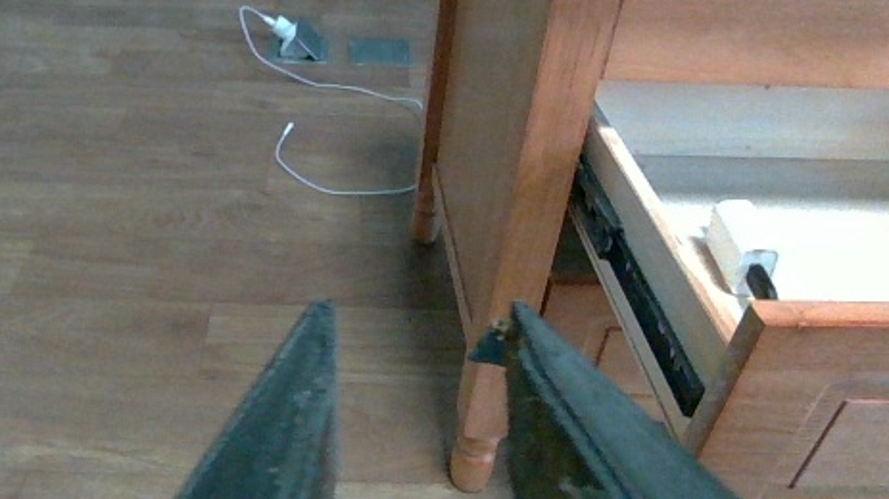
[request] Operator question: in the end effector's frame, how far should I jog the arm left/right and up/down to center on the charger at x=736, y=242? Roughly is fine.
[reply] right: 22 cm and down: 18 cm
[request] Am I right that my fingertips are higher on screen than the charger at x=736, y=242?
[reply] no
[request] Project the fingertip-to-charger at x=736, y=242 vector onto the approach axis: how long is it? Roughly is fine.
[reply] 28 cm
